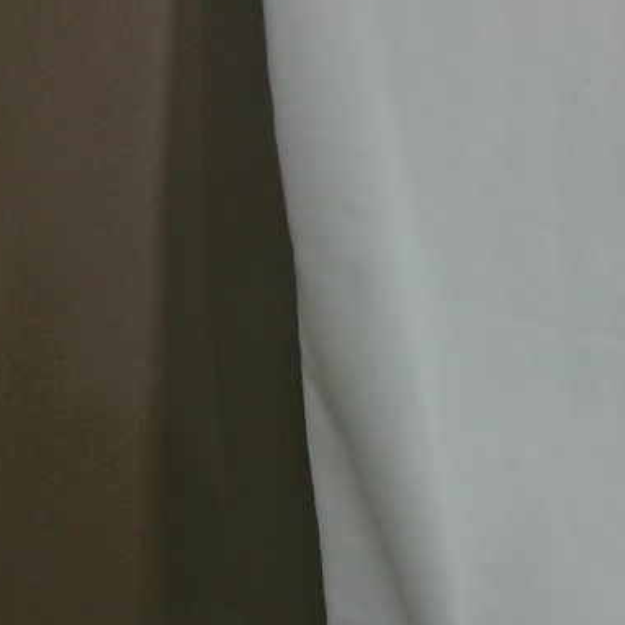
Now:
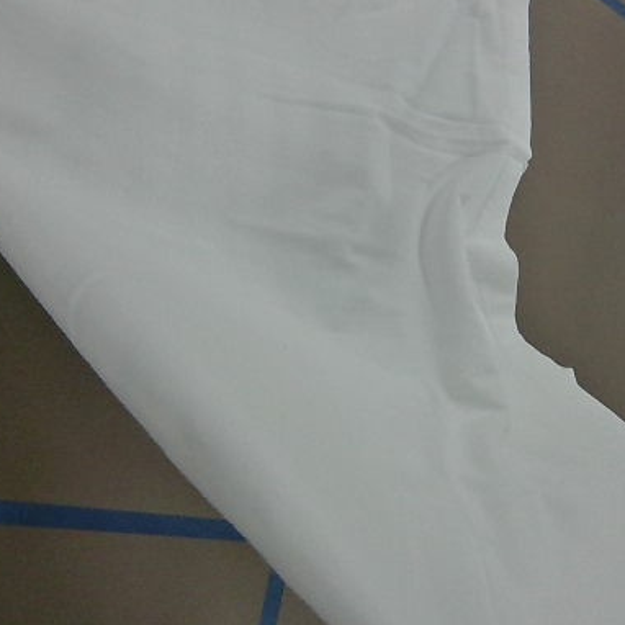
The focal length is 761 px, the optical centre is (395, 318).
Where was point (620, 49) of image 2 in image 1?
out of view
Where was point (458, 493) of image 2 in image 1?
out of view
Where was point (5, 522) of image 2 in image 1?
out of view
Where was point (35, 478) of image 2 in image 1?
out of view
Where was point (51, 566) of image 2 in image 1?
out of view
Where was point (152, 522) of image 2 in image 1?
out of view
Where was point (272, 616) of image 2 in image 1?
out of view
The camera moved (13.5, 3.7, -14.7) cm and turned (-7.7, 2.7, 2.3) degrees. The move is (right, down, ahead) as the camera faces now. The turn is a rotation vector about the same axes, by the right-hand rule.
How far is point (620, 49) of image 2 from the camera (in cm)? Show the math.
Same point in image 1: out of view, so can't triangulate
Estimated depth ≈ 54.8 cm
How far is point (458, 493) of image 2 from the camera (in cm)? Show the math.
Same point in image 1: out of view, so can't triangulate
Estimated depth ≈ 39.7 cm
